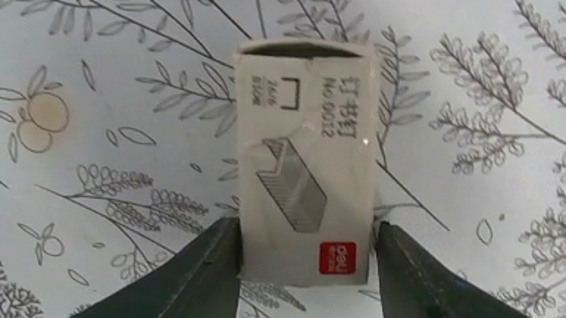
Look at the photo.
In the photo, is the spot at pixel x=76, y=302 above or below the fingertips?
below

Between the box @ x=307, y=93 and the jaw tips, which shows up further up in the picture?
the box @ x=307, y=93

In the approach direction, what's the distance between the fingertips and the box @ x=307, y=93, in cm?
0.7 cm

